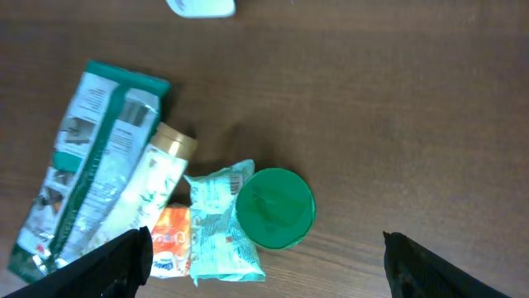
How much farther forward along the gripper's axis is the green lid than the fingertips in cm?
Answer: 11.0 cm
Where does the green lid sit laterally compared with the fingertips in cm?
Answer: right: 1.0 cm
